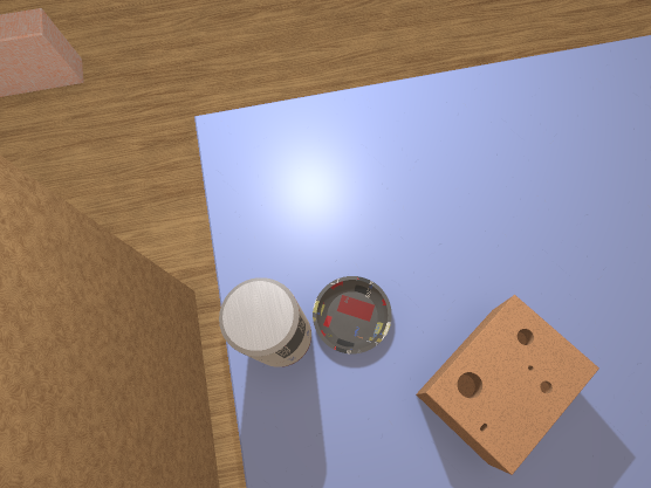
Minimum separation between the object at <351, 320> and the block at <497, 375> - 63 millimetres
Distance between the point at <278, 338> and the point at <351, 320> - 138 millimetres
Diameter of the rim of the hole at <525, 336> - 15 millimetres
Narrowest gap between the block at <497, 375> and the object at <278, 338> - 121 millimetres
